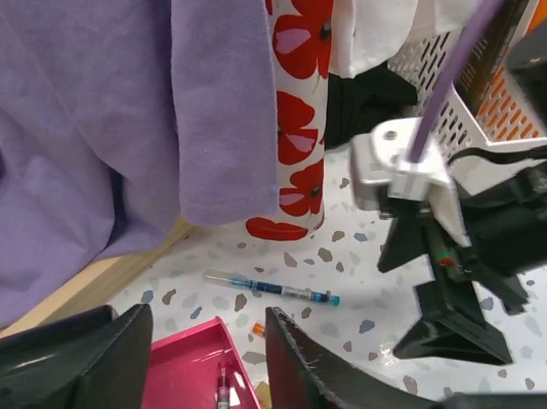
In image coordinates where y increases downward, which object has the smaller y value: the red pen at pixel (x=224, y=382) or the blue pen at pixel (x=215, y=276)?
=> the blue pen
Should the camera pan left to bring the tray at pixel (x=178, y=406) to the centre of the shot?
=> yes
